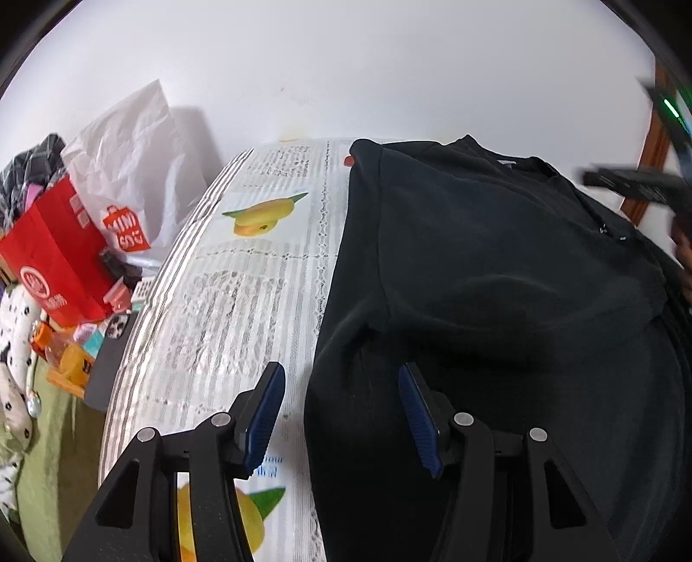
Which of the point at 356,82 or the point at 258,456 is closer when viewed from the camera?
the point at 258,456

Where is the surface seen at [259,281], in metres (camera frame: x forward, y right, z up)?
(0.176, -0.055, 0.011)

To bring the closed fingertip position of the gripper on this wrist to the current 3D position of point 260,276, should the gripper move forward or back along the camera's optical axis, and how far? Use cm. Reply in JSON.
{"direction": "forward", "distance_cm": 4.8}

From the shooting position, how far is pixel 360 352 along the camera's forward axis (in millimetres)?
139

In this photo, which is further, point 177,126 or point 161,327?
point 177,126

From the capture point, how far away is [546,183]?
11.43 inches

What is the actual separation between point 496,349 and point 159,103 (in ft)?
1.535

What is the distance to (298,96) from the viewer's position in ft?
1.007

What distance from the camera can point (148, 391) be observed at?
0.123 metres

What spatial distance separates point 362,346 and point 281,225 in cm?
12.8

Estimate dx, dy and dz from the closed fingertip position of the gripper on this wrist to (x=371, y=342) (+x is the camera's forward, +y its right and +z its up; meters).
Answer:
(0.012, 0.017, 0.011)

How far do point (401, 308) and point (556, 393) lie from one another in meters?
0.117

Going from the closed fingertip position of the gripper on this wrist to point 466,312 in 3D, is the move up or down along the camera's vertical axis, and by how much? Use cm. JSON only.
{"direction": "up", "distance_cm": 2.6}

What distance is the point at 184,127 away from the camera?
31.9 centimetres

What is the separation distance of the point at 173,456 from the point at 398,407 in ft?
0.331

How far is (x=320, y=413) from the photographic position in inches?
4.68

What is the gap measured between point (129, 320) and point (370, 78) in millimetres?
476

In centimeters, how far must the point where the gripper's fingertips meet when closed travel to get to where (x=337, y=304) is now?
4.2

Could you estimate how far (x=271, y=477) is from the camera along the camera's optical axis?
102 millimetres

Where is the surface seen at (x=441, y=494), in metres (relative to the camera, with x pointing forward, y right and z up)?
(0.093, 0.047, -0.092)

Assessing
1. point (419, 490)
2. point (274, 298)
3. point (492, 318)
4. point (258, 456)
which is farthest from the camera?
point (274, 298)

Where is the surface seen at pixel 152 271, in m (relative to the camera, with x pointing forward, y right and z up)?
(0.379, -0.327, 0.046)

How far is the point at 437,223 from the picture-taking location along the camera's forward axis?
0.197 m

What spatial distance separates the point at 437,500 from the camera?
9.2cm

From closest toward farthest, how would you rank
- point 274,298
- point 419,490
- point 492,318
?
point 419,490 < point 492,318 < point 274,298

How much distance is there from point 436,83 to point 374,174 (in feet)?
0.769

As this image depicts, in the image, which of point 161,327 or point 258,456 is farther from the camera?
point 161,327
